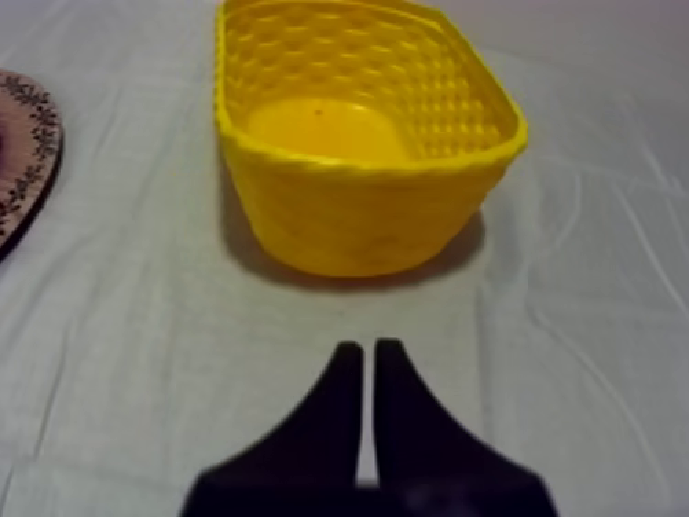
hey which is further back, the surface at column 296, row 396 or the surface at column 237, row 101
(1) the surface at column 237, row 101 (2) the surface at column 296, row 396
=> (1)
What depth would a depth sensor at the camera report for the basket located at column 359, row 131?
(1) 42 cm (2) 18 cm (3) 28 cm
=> (1)
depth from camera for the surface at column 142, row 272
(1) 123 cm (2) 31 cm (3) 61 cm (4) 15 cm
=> (2)
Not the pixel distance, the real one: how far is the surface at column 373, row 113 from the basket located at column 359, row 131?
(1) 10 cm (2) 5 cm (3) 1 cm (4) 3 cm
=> (4)
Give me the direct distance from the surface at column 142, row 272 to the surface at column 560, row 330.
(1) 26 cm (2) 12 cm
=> (1)
